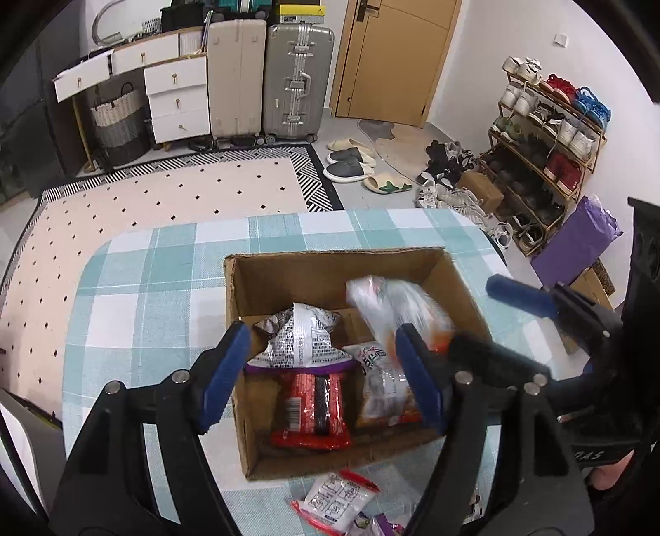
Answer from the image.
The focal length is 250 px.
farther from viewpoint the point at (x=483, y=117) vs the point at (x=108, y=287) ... The point at (x=483, y=117)
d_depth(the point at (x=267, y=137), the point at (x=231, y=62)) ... 52 cm
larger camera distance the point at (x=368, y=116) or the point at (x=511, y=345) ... The point at (x=368, y=116)
